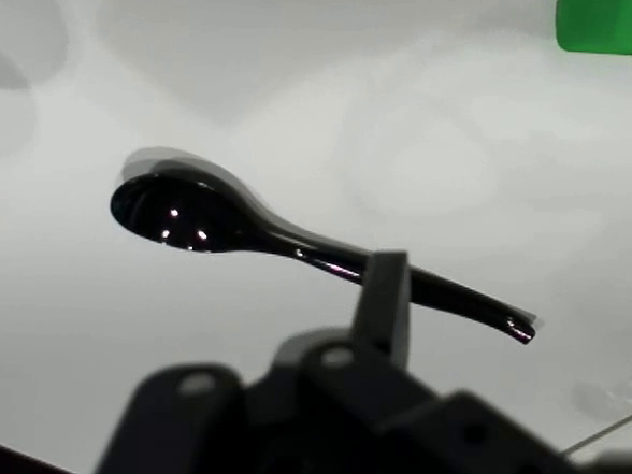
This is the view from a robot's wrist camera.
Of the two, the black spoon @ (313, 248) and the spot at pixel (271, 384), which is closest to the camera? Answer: The spot at pixel (271, 384).
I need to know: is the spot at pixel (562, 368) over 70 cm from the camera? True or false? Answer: False.
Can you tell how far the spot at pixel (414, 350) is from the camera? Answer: 51.1 cm.
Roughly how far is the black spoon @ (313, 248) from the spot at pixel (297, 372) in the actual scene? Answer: 33.5 cm.
